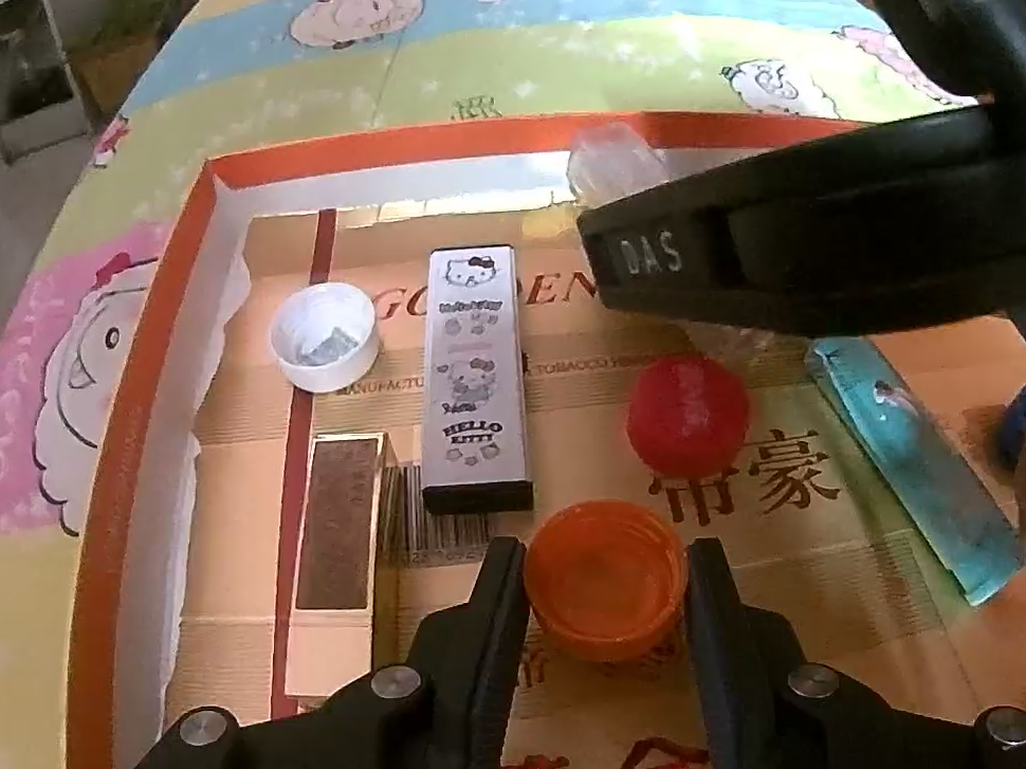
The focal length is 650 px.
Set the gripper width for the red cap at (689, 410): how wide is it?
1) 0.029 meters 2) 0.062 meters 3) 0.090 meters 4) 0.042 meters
1) 0.029 meters

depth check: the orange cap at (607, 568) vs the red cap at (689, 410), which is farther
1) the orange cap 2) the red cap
2) the red cap

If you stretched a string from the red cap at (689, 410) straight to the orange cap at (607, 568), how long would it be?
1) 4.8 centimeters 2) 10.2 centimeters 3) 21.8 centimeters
1) 4.8 centimeters

